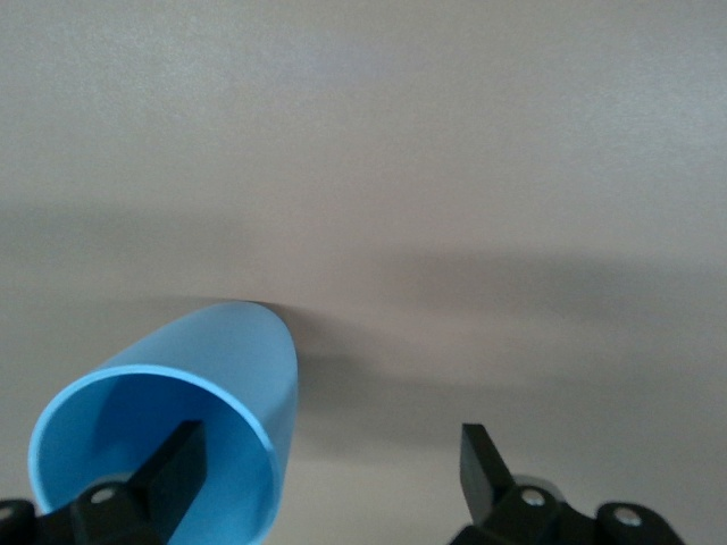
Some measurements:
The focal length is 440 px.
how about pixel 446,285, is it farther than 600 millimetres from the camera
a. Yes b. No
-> b. No
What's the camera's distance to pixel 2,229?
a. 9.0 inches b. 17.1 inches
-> a. 9.0 inches
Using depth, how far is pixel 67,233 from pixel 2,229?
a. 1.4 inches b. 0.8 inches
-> a. 1.4 inches
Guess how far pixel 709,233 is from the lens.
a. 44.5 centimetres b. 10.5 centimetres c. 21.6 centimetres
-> c. 21.6 centimetres
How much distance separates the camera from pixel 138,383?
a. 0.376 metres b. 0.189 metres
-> b. 0.189 metres
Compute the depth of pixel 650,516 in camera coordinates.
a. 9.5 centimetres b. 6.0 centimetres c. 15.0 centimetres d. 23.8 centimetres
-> a. 9.5 centimetres
